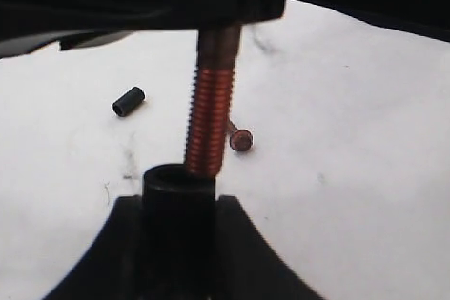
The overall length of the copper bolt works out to 1.4 inches.
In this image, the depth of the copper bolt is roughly 4.2 inches.
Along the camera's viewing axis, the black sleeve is 4.1 inches out.
